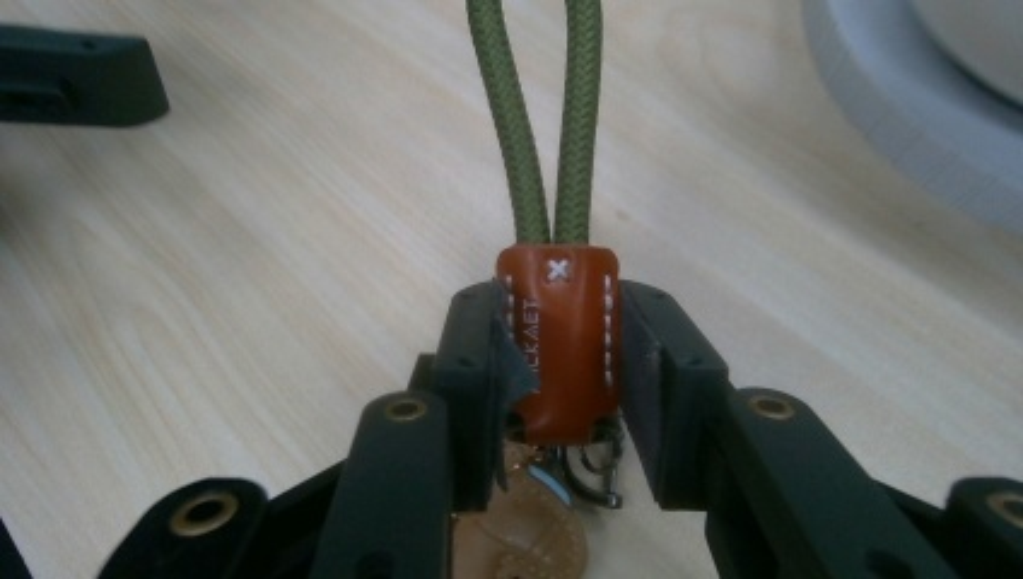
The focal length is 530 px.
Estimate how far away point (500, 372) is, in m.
0.079
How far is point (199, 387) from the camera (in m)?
0.159
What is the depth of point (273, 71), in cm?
19.7
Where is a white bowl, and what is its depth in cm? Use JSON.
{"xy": [975, 27], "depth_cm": 10.8}
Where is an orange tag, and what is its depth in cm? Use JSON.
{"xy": [558, 278], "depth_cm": 8.4}
